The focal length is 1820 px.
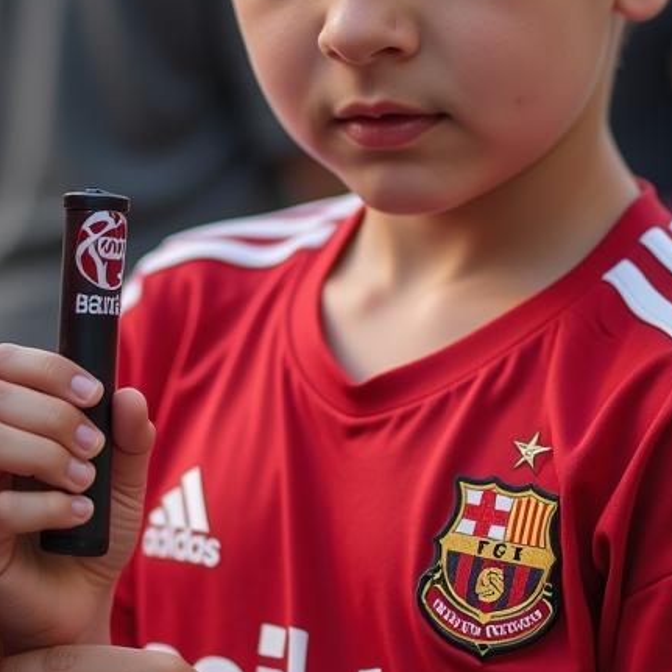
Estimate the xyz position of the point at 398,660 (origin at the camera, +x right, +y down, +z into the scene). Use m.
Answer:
(0.04, 0.22, 1.24)

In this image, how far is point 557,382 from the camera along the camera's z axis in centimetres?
124

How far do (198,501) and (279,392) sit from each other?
103 mm

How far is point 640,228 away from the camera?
4.39 feet

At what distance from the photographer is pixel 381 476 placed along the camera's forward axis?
50.5 inches

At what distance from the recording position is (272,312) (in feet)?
4.78

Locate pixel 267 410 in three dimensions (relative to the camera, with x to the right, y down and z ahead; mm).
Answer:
(-52, 57, 1380)

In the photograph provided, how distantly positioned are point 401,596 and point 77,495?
254mm

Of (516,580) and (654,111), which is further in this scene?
(654,111)

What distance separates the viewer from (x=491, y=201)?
137cm

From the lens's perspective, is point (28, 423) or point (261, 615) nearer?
point (28, 423)

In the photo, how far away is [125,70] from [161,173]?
16 centimetres

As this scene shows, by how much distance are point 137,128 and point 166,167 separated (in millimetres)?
70

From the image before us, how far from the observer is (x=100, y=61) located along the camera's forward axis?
265 cm

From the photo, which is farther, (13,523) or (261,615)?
(261,615)

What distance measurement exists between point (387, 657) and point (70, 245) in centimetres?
37

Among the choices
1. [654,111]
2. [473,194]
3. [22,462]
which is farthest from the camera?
[654,111]

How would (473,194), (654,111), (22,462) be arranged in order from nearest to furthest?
(22,462) < (473,194) < (654,111)

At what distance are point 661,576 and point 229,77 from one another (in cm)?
165

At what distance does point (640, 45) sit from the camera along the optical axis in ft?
18.4

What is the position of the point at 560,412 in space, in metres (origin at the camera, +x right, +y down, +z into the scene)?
(0.15, 0.05, 1.22)

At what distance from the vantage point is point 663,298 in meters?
1.25

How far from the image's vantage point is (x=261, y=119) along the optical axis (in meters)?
2.61
